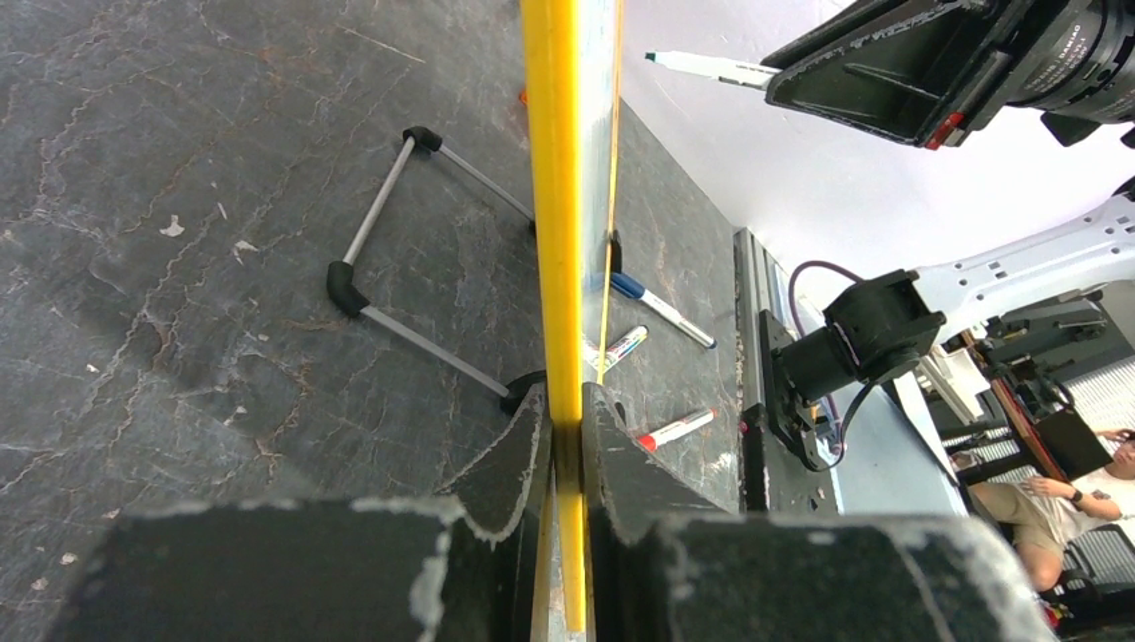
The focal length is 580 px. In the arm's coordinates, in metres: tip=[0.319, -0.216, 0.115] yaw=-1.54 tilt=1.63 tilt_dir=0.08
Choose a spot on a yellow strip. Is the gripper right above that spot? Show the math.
Yellow strip: pixel (561, 67)
Where the gripper would land: (372, 534)
Error right in the image: about -0.060 m, after correcting for the viewing angle (in raw pixels, the point is right of the landing spot)
Error up in the image: about -0.020 m, after correcting for the viewing angle (in raw pixels, the point is above the landing spot)
Image right, in the arm's axes = (cos(yaw), sin(yaw)) = (cos(-1.54), sin(-1.54)) = (0.031, -1.000)
Image up, in the arm's axes = (-sin(yaw), cos(yaw)) = (1.000, 0.031)
Move = error right * image right + error up * image up = -0.060 * (0.031, -1.000) + (-0.020) * (1.000, 0.031) = (-0.022, 0.059) m
New position = tip + move = (0.319, -0.216) + (-0.022, 0.059) = (0.297, -0.157) m
Distance to move = sqrt((-0.022)^2 + 0.059^2) = 0.063 m
Lined up (within 0.02 m)? 0.063 >= 0.02, so no
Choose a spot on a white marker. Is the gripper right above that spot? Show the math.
White marker: pixel (687, 424)
Where the gripper would land: (372, 534)
Error right in the image: about 0.202 m
Error up in the image: about 0.138 m
Image right, in the arm's axes = (cos(yaw), sin(yaw)) = (cos(-1.54), sin(-1.54)) = (0.031, -1.000)
Image up, in the arm's axes = (-sin(yaw), cos(yaw)) = (1.000, 0.031)
Move = error right * image right + error up * image up = 0.202 * (0.031, -1.000) + 0.138 * (1.000, 0.031) = (0.144, -0.198) m
New position = tip + move = (0.319, -0.216) + (0.144, -0.198) = (0.463, -0.414) m
Distance to move = sqrt(0.144^2 + (-0.198)^2) = 0.245 m
Lined up (within 0.02 m)? 0.245 >= 0.02, so no
